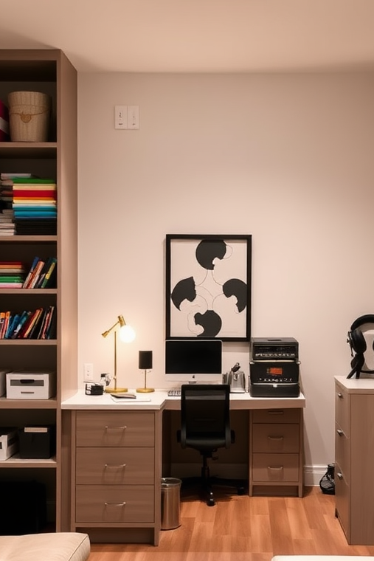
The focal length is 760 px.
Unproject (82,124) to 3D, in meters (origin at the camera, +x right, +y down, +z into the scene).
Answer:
(-0.70, -1.05, 5.32)

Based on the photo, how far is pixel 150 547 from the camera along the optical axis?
4.29 m

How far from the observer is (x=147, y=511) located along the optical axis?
431 centimetres

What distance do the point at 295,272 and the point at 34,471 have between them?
2207 mm

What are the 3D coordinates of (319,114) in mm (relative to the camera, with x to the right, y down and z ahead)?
(909, -1124, 5280)

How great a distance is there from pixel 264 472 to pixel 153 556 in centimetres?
119

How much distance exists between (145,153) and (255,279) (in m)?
1.15

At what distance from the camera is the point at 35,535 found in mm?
3268

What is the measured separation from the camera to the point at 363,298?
5.22m

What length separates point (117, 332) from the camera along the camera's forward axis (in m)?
5.24

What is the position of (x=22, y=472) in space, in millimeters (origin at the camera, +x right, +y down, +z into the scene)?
(-1079, 1264, 4970)

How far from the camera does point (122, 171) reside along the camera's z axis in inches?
210

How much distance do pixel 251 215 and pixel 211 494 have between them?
1.92 meters

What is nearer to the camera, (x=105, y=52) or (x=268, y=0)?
(x=268, y=0)

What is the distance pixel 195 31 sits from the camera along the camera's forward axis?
14.4 ft

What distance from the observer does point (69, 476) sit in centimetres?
445

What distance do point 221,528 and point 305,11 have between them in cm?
295

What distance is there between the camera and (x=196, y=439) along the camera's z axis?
4.80 meters

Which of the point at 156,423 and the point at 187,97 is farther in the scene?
the point at 187,97

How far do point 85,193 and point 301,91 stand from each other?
1.63 metres
